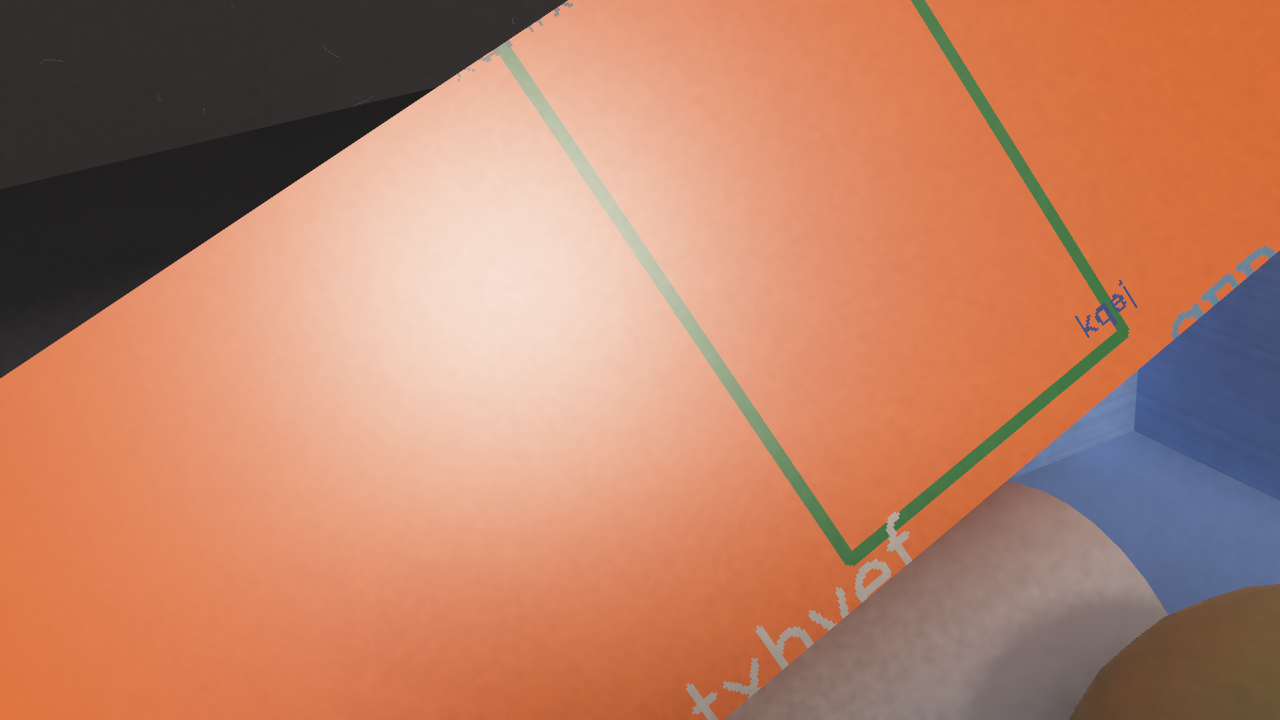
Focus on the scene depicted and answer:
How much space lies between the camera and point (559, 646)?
0.180 meters

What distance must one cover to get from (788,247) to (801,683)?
0.212ft

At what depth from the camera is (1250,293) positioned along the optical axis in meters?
0.352

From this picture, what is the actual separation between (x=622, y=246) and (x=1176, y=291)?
0.078 m

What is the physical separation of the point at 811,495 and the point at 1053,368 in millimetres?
38

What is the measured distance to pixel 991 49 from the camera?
0.198 metres

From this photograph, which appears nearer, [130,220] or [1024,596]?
[1024,596]

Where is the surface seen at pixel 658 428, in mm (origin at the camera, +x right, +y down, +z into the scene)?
(2, 8, 184)

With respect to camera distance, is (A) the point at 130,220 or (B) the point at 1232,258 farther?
(A) the point at 130,220

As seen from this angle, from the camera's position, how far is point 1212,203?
208mm

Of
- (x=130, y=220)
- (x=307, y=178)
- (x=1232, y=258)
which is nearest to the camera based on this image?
(x=307, y=178)

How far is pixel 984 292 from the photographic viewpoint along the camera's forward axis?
198 millimetres

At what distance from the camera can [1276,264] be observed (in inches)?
13.54

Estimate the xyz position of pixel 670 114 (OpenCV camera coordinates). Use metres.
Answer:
(0.004, -0.030, 0.185)

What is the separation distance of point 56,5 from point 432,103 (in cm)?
56.4

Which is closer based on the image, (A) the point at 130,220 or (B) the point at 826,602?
(B) the point at 826,602

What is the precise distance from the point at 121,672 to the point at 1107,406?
284 mm

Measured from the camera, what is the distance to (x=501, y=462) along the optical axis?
0.178 m

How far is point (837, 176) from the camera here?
0.629ft

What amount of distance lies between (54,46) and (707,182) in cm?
57.2

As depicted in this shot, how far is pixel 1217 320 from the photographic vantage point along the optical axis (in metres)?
0.363

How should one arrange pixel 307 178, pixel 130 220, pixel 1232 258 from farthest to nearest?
pixel 130 220 > pixel 1232 258 > pixel 307 178

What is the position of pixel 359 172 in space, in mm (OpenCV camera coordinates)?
(-32, -21, 174)
